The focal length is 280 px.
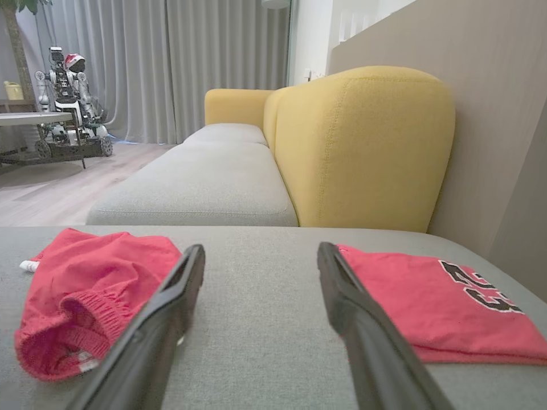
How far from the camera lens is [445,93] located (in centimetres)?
61.9

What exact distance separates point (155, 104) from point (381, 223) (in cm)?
379.8

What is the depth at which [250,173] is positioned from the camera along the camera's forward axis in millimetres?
980

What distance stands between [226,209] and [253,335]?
473 mm

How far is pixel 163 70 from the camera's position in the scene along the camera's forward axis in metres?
3.585

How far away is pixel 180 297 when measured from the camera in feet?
0.281

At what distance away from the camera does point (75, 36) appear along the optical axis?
3.328 meters

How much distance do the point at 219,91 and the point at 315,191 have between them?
8.397 ft

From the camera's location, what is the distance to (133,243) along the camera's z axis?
0.996 ft

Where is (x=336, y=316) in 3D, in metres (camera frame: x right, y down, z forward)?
(0.019, 0.035, 0.089)

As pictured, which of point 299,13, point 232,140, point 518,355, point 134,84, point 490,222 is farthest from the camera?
point 134,84

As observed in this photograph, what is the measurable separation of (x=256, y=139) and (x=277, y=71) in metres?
2.320

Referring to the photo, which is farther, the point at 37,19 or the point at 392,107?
the point at 37,19

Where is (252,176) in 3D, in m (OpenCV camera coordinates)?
(-0.069, -0.096, 0.957)

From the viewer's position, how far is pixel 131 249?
29.1cm

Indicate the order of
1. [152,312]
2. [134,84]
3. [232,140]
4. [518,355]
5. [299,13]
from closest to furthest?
1. [152,312]
2. [518,355]
3. [232,140]
4. [299,13]
5. [134,84]

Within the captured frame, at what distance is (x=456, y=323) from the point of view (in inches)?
11.94

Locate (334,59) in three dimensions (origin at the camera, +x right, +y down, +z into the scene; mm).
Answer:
(374, -895, 1760)

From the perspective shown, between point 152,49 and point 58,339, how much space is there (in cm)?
409.7

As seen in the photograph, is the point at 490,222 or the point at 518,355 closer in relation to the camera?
the point at 518,355

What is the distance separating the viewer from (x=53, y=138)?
267.2 cm

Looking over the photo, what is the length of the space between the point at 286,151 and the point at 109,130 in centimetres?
361.6

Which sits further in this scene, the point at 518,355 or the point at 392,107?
the point at 392,107
